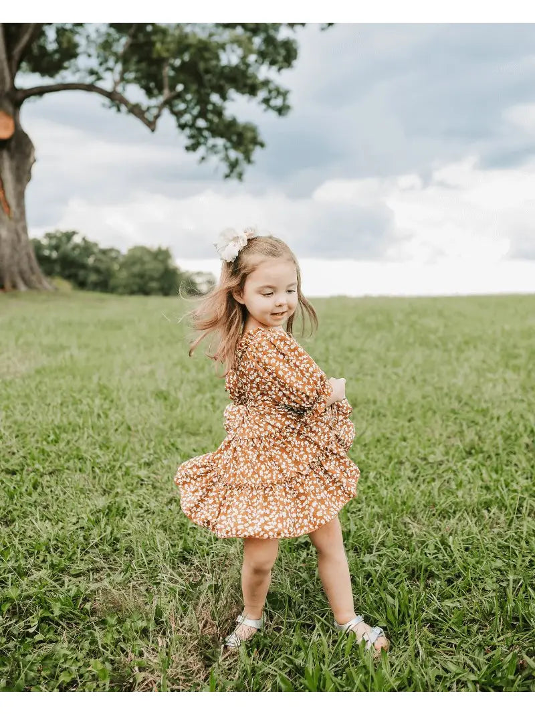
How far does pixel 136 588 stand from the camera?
8.59 ft

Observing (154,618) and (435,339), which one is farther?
(435,339)

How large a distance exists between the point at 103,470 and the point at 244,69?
1490 cm

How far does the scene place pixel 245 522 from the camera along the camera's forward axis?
6.88ft

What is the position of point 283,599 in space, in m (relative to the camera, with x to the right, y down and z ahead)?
(0.07, 1.05, 2.56)

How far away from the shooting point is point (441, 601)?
8.21 feet

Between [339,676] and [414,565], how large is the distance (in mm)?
739

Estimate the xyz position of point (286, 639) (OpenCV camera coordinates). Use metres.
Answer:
(0.08, 1.12, 2.34)

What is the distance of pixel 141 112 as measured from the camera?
1566cm

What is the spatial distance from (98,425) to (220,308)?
7.87 feet

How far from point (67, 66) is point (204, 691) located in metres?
18.0

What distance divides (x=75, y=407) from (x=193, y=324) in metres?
2.72

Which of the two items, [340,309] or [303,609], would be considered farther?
[340,309]

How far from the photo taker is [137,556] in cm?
281

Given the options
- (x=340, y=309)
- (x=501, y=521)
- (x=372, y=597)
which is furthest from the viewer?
(x=340, y=309)

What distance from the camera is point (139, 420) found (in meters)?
4.48

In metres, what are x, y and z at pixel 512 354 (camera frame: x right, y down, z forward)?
(2.80, -0.02, 6.74)

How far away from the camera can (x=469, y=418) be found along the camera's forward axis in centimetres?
456

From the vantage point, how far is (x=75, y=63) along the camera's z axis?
1631 cm

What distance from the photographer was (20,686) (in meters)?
2.12

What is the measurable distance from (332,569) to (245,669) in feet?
1.58

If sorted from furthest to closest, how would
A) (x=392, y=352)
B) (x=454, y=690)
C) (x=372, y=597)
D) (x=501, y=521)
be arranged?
(x=392, y=352) → (x=501, y=521) → (x=372, y=597) → (x=454, y=690)

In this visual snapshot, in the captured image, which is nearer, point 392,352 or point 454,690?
point 454,690
